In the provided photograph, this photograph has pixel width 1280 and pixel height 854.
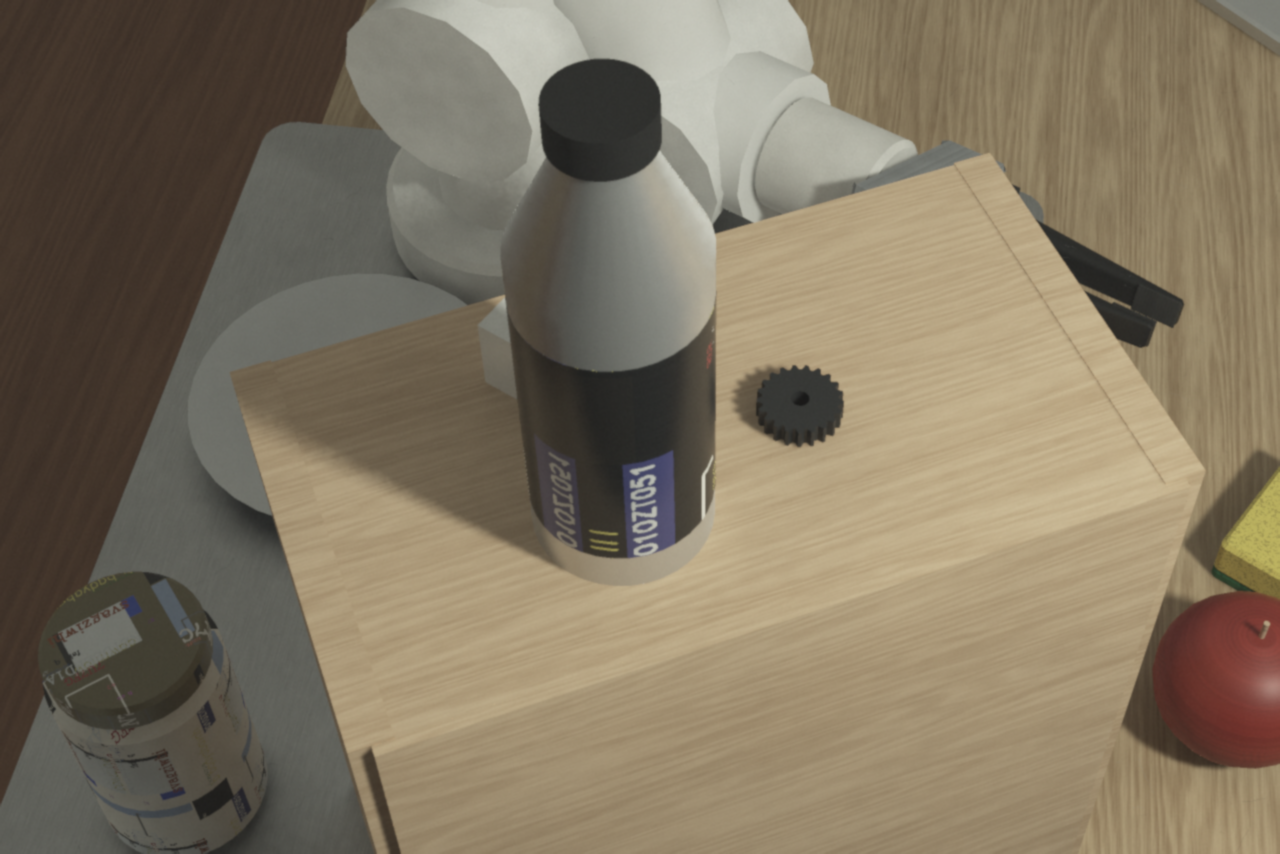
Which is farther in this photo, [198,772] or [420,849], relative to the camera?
[198,772]

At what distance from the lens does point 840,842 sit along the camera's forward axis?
0.731 m

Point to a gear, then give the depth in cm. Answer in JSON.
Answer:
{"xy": [799, 406], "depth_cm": 63.3}

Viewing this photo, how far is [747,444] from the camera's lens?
0.634 meters

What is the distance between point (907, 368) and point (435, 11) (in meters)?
0.364

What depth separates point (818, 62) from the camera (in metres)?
1.170

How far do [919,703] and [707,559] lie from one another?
0.108m

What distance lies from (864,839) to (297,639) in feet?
1.043

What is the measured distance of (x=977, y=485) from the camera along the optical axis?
622 millimetres

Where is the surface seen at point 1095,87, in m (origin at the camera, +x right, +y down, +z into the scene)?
(0.264, -0.196, 1.151)

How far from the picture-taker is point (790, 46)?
1025 mm

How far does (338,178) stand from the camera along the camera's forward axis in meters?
1.119

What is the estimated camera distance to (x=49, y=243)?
2.283 m

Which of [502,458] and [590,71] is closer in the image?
[590,71]

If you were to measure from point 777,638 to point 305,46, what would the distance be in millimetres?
2008

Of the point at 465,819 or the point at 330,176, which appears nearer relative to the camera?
the point at 465,819

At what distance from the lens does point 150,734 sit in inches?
30.73

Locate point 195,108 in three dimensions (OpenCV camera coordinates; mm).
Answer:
(-540, -387, 2415)
